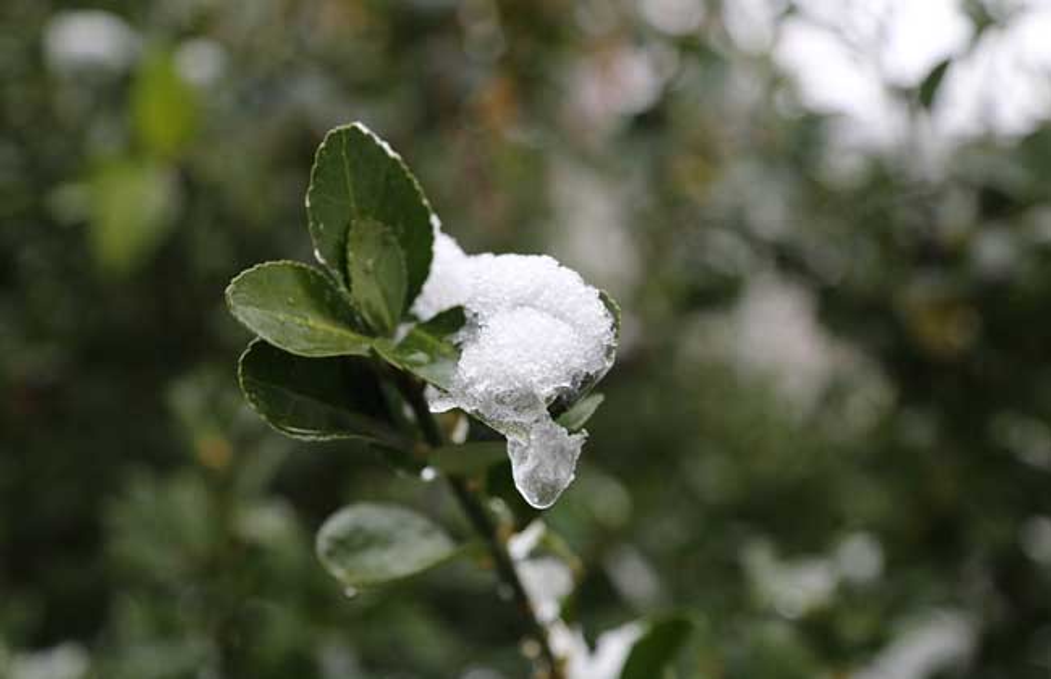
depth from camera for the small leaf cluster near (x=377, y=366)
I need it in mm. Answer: 264 mm
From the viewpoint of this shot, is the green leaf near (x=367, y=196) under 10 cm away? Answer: no
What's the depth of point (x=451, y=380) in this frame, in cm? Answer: 24.3 cm
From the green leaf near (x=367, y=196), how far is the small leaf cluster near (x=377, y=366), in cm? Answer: 2.8 cm
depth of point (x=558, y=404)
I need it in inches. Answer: 9.4 in
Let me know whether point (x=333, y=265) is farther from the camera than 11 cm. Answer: yes
